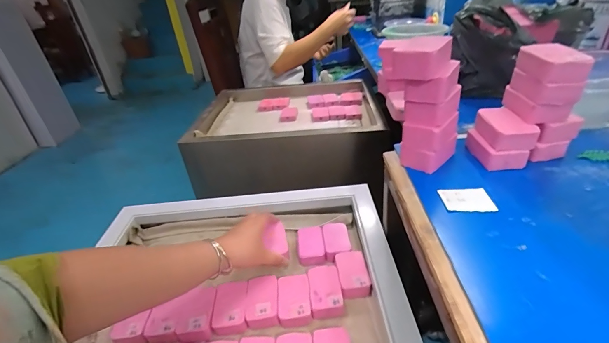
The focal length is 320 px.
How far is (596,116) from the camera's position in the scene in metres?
0.43

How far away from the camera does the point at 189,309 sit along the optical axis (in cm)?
45.3

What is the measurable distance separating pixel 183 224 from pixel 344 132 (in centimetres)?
40.8

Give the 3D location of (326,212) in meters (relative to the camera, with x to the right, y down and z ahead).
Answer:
(0.045, 0.081, 0.633)

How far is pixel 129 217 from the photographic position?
2.054 feet

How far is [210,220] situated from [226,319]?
0.767 ft

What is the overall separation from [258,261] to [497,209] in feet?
1.05

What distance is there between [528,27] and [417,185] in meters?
0.38

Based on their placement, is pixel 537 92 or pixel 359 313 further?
pixel 359 313

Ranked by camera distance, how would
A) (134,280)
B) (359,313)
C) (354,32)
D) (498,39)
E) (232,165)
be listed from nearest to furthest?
(134,280) < (359,313) < (498,39) < (232,165) < (354,32)

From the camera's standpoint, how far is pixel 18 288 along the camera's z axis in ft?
0.82

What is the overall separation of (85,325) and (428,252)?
0.34 meters

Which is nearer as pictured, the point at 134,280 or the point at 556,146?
the point at 134,280

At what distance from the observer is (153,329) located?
1.420ft

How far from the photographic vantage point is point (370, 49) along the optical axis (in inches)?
41.09

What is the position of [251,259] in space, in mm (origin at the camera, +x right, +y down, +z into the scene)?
(-78, 130, 468)

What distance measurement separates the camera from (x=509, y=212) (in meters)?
0.32

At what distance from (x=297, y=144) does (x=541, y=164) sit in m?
0.48

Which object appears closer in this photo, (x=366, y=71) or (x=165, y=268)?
(x=165, y=268)

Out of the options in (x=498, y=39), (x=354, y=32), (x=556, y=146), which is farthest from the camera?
(x=354, y=32)

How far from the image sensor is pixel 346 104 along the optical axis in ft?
3.17

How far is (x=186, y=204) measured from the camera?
0.64 metres

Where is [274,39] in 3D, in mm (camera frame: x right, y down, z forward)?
(-99, -433, 1035)
